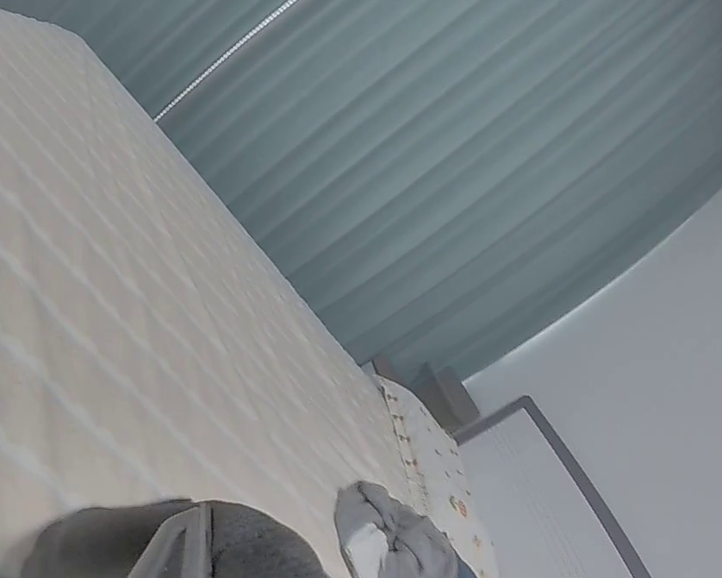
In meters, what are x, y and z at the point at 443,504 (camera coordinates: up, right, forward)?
(-0.548, 0.236, 1.126)

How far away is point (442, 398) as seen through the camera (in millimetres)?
1933

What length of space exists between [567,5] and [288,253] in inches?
56.29

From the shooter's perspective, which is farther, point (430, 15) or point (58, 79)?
point (430, 15)

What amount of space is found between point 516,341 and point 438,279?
518mm

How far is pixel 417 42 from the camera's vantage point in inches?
58.36

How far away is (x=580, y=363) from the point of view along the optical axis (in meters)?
1.79

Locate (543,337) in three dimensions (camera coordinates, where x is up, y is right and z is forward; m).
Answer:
(-0.210, 0.818, 2.020)

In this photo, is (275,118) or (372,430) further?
(275,118)

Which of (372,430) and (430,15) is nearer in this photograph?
(372,430)

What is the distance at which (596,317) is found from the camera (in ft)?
6.30

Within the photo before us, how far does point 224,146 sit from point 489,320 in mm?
1317

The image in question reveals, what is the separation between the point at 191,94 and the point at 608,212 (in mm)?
1746

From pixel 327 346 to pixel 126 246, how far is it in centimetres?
83.4

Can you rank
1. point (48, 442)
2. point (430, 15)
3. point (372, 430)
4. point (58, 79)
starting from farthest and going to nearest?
point (430, 15) → point (372, 430) → point (58, 79) → point (48, 442)

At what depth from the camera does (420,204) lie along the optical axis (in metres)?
1.72

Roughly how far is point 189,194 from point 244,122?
1.968 feet

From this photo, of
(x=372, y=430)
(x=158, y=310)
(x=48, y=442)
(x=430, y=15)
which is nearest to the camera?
(x=48, y=442)

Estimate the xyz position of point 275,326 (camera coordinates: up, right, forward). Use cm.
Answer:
(-8.1, -18.2, 95.6)

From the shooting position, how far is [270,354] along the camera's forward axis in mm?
832

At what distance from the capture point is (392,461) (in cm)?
117.9

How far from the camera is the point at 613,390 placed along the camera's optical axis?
1605 mm

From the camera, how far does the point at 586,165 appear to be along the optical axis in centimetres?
178.7
